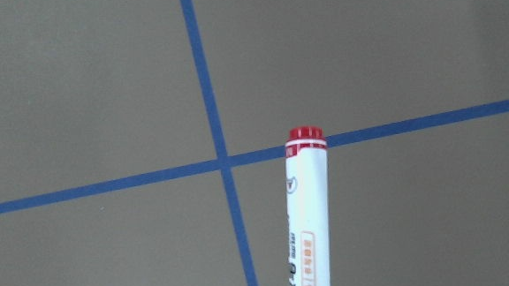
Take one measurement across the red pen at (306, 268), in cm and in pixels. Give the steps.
Actual size ≈ 1.4 cm
Edges: (290, 269), (329, 267)
Apparent size = √((329 − 290)² + (269 − 267)²) = 39 px
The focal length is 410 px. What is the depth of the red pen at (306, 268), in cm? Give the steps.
Distance from the camera = focal length × actual size ÷ apparent size = 410 × 1.4 ÷ 39 = 14.7 cm
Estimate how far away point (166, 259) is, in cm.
38.1
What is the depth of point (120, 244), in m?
0.384
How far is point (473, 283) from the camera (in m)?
0.356
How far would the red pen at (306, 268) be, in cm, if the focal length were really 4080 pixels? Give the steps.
Distance from the camera = focal length × actual size ÷ apparent size = 4080 × 1.4 ÷ 39 = 146.5 cm
